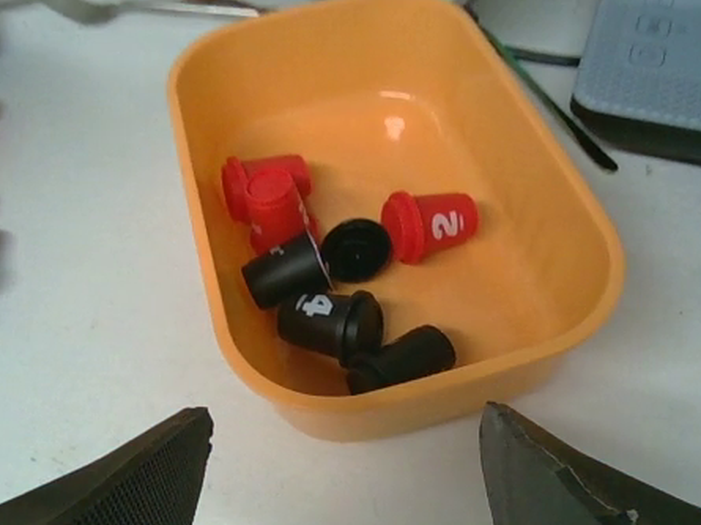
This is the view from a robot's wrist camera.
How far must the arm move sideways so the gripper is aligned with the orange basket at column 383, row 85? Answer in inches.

Probably 1.1 in to the right.

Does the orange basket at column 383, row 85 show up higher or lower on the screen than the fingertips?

In the 2D image, the orange basket at column 383, row 85 appears higher than the fingertips.

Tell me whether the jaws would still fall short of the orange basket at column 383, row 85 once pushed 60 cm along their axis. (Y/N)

N

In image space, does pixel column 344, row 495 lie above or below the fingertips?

Pixel column 344, row 495 appears below the fingertips in the photo.

